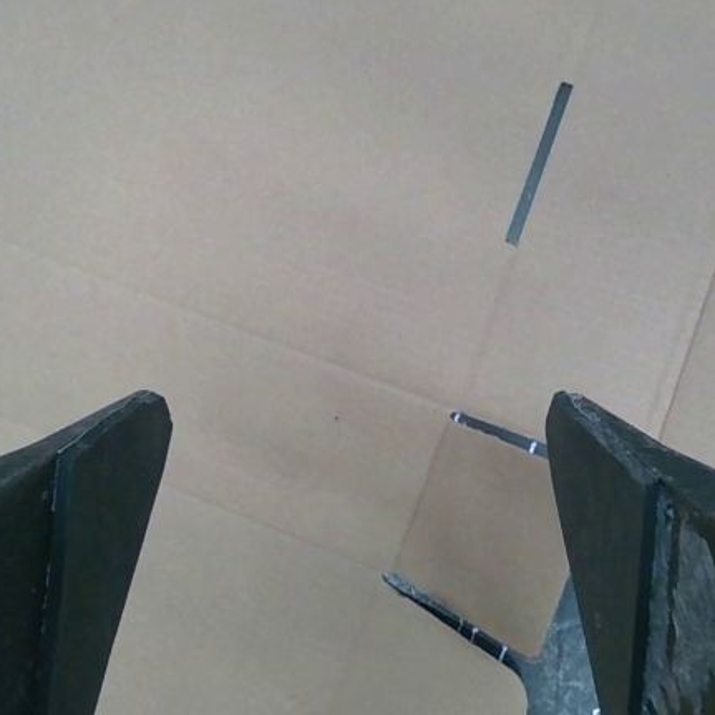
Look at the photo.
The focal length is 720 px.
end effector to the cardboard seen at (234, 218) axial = 0.113m
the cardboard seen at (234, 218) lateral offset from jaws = left by 0.046m
